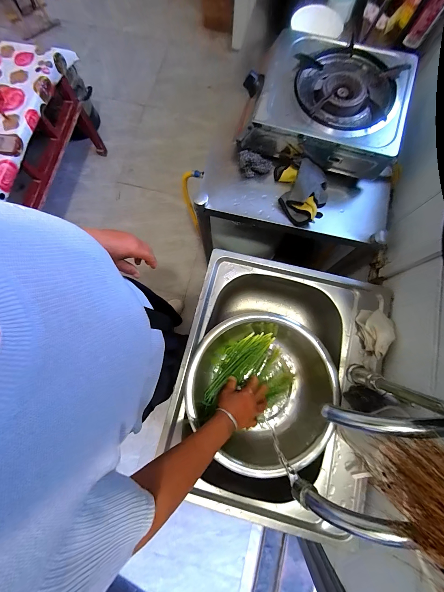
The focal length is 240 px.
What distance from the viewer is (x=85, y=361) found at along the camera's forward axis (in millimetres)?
212

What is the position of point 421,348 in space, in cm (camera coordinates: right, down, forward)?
(44.1, 11.6, 53.8)

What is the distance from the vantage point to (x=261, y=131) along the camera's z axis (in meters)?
0.565

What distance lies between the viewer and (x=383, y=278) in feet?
1.991

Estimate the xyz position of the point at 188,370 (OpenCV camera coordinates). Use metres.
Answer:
(-0.075, 0.169, 0.550)

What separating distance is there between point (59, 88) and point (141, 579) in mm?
2246

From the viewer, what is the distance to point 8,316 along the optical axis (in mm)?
180

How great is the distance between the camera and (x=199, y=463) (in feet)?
1.298

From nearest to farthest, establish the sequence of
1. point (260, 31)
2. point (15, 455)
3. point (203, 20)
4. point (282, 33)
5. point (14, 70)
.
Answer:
1. point (15, 455)
2. point (282, 33)
3. point (260, 31)
4. point (14, 70)
5. point (203, 20)

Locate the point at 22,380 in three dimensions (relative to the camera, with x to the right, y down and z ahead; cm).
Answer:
(-14.1, 6.0, 17.2)

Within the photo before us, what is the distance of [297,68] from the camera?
573mm

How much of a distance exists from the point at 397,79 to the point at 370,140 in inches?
6.04

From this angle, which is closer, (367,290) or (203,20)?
(367,290)

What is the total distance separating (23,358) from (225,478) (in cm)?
52.7

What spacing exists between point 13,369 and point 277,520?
1.826 ft

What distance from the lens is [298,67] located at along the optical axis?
0.573 meters

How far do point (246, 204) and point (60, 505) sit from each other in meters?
0.612

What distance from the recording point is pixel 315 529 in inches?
18.60

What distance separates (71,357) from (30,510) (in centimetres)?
9.9

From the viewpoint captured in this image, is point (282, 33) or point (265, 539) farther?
point (265, 539)

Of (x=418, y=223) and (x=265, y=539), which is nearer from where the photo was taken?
(x=418, y=223)

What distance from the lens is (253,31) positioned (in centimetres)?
84.3

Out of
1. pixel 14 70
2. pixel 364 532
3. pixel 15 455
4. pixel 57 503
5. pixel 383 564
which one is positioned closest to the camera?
pixel 15 455
